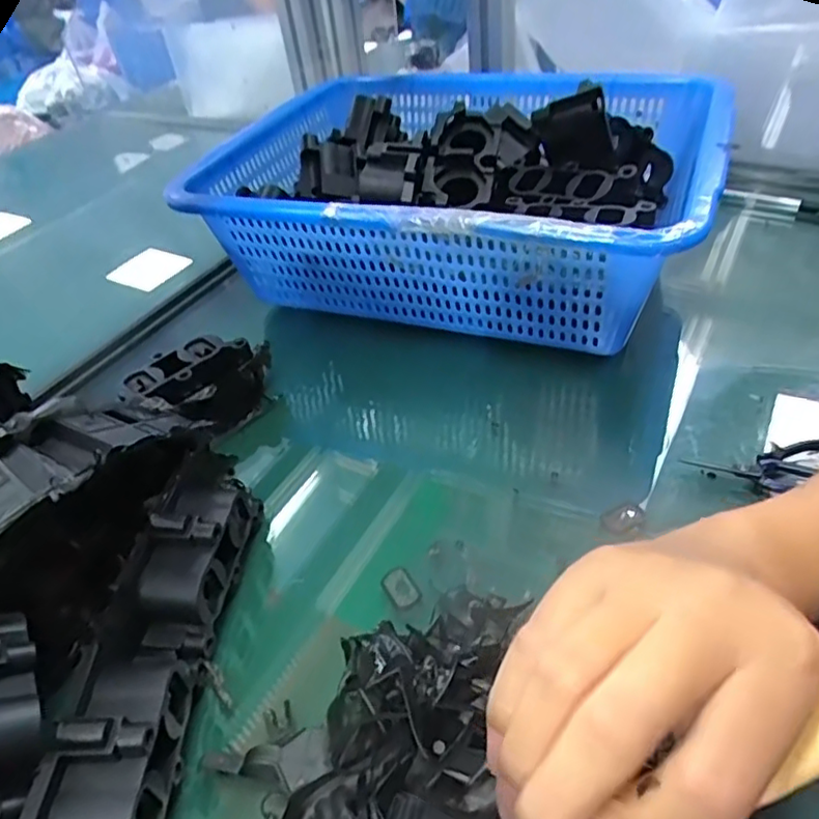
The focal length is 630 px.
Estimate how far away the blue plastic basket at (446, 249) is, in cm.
54.3
